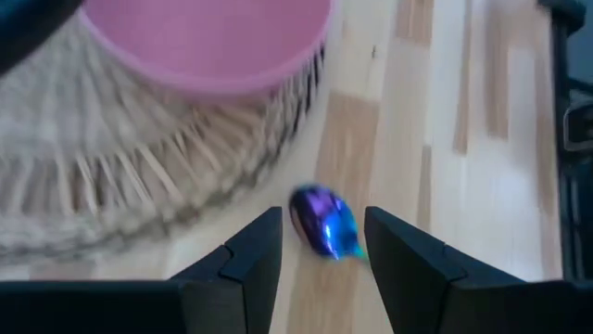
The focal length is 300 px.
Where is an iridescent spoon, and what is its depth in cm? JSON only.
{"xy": [321, 216], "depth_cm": 20.2}
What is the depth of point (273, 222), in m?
0.090
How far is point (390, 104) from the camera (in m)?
0.265
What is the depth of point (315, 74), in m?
0.255
